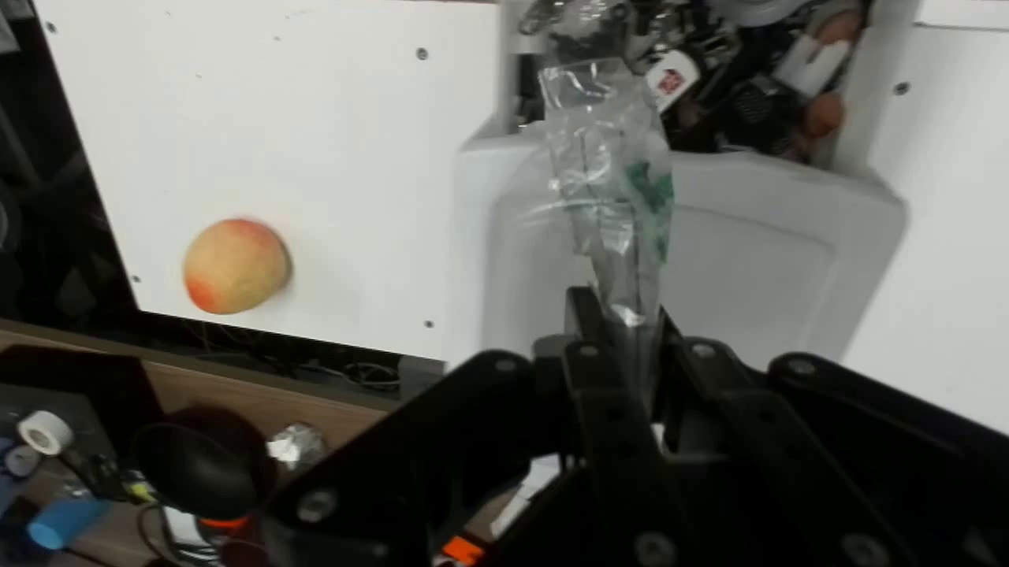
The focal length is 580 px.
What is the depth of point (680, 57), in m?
0.24
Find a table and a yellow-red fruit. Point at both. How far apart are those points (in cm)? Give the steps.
Table: at (339, 133), depth ≈ 43.0 cm
Yellow-red fruit: at (236, 266), depth ≈ 44.2 cm
Difference in the image plane ≈ 12.8 cm
Depth difference = 44.2 − 43.0 = 1.2 cm
Distance = √(difference in the image plane² + depth difference²) = √(12.8² + 1.2²) = 12.9 cm
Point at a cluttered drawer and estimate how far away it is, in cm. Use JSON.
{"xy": [864, 103], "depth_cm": 34.8}
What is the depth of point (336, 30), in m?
0.39
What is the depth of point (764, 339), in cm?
25.0
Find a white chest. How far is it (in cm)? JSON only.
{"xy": [757, 272], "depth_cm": 23.6}
